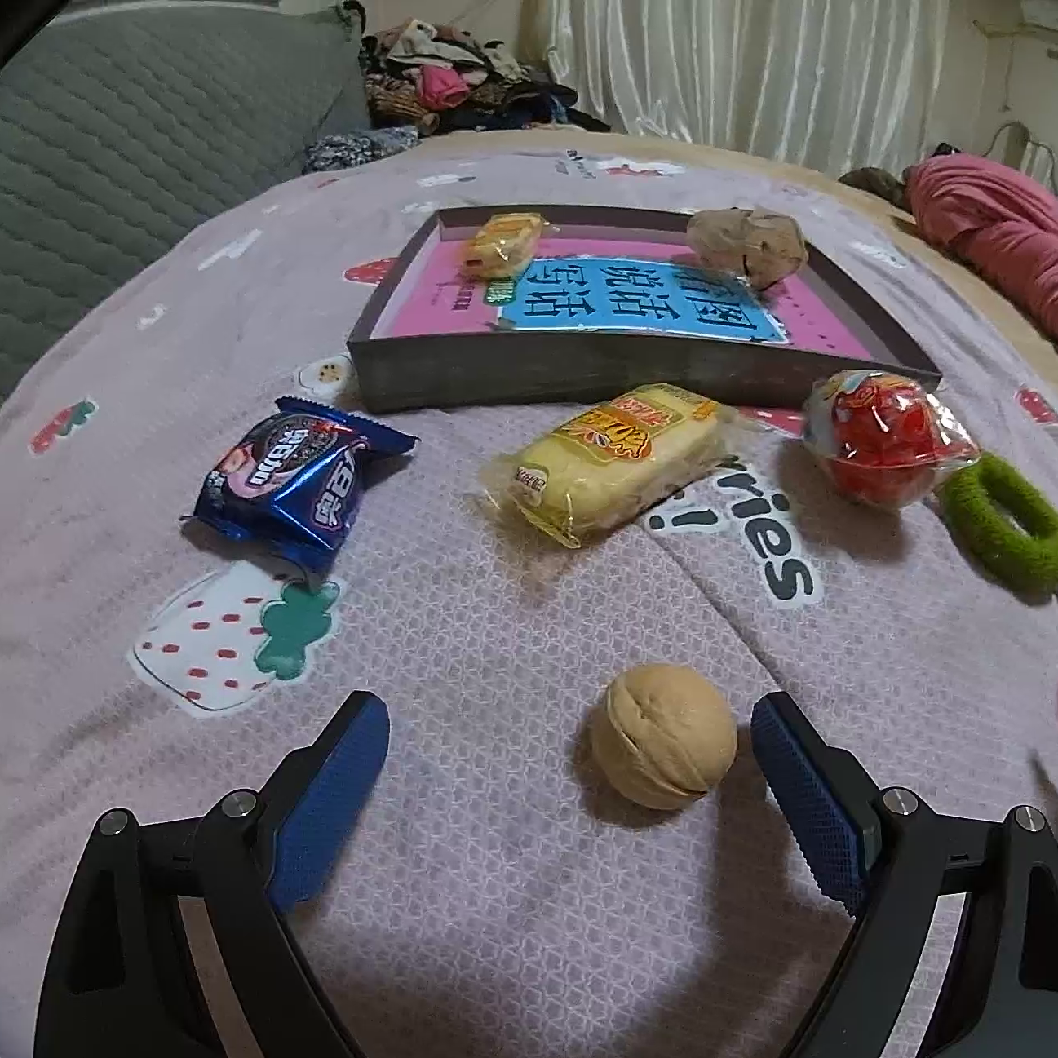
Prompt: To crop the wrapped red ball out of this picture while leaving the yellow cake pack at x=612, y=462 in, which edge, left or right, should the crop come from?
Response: Right

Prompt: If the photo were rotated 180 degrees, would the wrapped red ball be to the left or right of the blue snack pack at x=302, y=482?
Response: Left

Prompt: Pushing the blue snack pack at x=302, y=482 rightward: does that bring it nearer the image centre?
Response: Yes

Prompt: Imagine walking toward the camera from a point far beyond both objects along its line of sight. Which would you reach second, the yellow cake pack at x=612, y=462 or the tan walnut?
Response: The tan walnut

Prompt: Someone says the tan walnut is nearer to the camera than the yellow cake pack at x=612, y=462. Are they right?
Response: Yes

